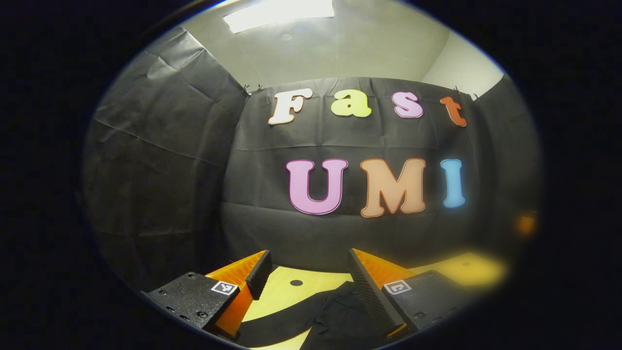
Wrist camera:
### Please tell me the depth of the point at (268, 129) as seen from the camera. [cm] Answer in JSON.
{"value_cm": 91.6}

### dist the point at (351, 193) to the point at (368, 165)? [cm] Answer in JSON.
{"value_cm": 17.9}

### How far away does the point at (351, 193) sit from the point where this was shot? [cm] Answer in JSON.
{"value_cm": 70.1}

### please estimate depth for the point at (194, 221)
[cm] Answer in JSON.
{"value_cm": 54.7}

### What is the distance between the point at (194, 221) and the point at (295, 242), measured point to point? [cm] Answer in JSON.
{"value_cm": 51.2}

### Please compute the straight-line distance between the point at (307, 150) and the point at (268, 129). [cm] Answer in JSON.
{"value_cm": 32.9}

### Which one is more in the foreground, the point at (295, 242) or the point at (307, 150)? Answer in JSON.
{"value": "point at (295, 242)"}

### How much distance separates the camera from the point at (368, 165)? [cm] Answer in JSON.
{"value_cm": 70.8}

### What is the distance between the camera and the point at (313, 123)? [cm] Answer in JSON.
{"value_cm": 85.9}

